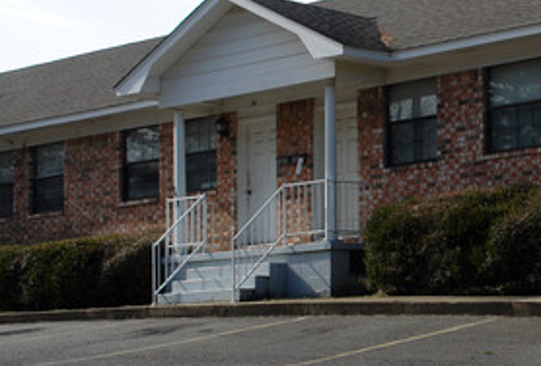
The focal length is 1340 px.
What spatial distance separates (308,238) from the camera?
20.2 meters

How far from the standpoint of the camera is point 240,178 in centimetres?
2191

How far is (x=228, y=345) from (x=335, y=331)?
115 centimetres

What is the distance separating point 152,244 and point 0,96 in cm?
900

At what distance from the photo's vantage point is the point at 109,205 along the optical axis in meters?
24.2

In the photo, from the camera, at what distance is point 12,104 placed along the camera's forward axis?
89.4ft

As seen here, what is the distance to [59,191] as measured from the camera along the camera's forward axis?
83.3 feet

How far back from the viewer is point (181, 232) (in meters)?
21.6

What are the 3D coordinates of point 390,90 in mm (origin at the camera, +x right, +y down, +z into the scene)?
(1752, -1353, 19609)

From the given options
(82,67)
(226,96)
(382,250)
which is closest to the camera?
(382,250)

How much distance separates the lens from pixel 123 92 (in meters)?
21.6

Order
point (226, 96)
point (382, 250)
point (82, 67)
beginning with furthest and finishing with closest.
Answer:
1. point (82, 67)
2. point (226, 96)
3. point (382, 250)

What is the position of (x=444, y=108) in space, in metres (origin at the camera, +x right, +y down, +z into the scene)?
(2.43, -1.04, 18.68)

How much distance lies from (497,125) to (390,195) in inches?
76.8

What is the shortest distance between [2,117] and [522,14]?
1222 cm

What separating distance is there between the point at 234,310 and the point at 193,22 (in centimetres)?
534

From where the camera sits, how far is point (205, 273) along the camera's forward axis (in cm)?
1980

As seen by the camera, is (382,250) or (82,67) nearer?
(382,250)

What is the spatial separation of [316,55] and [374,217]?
2617 mm

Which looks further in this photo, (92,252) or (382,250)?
(92,252)

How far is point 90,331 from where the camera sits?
16.8 m

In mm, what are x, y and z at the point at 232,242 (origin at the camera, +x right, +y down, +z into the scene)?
(-553, 868, 19878)

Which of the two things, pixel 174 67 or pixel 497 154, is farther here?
pixel 174 67
